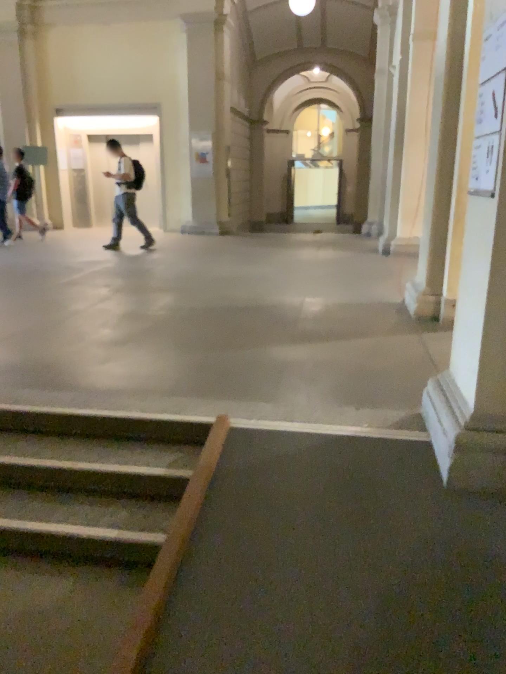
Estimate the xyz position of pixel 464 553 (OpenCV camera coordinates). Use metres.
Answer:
(0.76, 0.80, 2.01)

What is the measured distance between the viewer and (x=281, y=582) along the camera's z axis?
190 cm

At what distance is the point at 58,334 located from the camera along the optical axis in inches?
175

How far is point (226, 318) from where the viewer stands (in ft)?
16.0

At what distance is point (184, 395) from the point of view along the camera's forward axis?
3.27 metres

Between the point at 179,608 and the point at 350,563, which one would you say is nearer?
the point at 179,608

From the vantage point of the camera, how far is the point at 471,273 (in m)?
2.48

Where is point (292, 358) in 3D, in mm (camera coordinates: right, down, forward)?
(280, 197, 3895)

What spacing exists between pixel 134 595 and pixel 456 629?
1230mm

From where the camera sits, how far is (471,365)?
2.45 m

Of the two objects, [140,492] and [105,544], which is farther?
[140,492]

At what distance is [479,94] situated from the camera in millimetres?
2389

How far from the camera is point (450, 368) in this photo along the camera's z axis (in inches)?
105

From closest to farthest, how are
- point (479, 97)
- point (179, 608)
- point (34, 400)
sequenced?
1. point (179, 608)
2. point (479, 97)
3. point (34, 400)

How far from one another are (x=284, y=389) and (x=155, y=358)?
1038 mm

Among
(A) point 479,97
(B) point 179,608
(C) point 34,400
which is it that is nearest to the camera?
(B) point 179,608

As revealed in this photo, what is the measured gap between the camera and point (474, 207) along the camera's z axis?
251cm

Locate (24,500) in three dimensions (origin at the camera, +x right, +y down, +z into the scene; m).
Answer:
(-1.09, 0.82, 2.70)

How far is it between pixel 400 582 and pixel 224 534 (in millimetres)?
653

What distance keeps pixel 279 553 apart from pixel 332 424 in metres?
0.99

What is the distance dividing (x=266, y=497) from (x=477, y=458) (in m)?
0.88

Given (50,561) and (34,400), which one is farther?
(34,400)

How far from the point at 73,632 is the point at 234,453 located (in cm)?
97
